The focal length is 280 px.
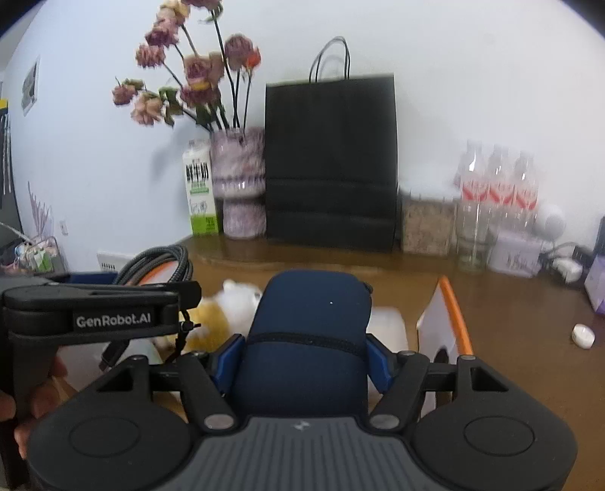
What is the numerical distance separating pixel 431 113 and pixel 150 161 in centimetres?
79.8

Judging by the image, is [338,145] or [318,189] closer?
[338,145]

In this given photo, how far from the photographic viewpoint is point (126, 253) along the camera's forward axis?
3.206 ft

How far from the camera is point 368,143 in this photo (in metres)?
0.44

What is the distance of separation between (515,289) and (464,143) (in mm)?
310

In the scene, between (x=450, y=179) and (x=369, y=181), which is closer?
(x=369, y=181)

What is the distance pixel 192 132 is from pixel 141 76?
0.32 metres

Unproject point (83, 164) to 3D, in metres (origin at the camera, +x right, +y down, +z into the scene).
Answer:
(-0.951, -0.470, 0.872)

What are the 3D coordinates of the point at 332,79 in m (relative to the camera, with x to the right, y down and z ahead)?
(0.052, -0.346, 0.418)

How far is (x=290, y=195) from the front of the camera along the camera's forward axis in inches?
20.93

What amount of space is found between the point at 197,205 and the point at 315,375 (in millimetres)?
614

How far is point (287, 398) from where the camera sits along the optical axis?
10.5 cm

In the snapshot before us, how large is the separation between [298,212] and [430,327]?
0.36 m

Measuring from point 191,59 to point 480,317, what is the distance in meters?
0.61

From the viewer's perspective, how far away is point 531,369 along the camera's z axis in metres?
0.22

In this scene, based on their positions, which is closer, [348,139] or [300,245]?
[348,139]

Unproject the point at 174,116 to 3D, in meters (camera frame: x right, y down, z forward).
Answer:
(-0.274, -0.334, 0.487)

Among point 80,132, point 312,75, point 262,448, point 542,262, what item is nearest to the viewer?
point 262,448

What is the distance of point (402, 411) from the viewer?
0.06 m

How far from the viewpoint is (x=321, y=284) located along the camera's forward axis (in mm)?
156

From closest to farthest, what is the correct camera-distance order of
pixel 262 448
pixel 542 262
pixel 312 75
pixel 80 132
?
pixel 262 448 → pixel 542 262 → pixel 312 75 → pixel 80 132

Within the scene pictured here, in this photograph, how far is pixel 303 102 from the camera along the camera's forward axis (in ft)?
1.48

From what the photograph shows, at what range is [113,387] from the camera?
66 millimetres
